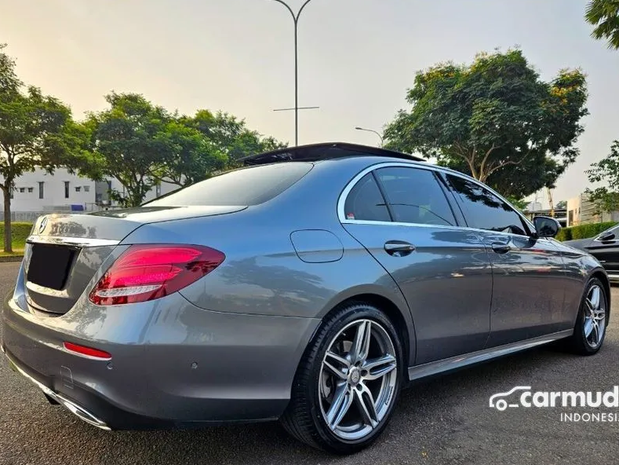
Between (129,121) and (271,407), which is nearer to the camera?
(271,407)

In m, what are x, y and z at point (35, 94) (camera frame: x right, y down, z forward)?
(-10.35, -5.20, 18.69)

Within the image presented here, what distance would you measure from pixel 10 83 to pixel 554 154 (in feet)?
75.9

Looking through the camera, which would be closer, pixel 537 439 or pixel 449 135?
pixel 537 439

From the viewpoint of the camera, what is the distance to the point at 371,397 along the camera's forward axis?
8.24 ft

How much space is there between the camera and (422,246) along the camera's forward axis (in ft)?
9.16

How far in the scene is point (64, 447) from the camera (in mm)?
2407

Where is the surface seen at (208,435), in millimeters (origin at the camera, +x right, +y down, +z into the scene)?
(-529, 1058, 2586)

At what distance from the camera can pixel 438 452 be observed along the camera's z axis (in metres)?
2.43

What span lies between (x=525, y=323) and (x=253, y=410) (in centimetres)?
227

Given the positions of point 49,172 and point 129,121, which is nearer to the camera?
point 49,172

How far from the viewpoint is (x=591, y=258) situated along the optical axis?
175 inches

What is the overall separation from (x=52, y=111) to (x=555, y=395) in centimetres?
2002

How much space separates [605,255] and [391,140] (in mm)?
18286

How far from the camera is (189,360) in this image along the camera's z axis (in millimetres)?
1907

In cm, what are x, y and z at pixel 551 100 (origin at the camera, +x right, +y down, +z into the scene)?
(1056, -576, 2178)

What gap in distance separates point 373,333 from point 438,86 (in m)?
23.0

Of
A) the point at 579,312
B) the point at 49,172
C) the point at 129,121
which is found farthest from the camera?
the point at 129,121

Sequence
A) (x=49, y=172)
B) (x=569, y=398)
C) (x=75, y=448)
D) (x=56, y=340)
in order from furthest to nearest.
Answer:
(x=49, y=172) → (x=569, y=398) → (x=75, y=448) → (x=56, y=340)

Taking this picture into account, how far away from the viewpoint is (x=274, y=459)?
2.33 metres

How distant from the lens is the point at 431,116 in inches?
918

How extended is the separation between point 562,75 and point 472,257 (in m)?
22.9

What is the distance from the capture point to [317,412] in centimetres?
223
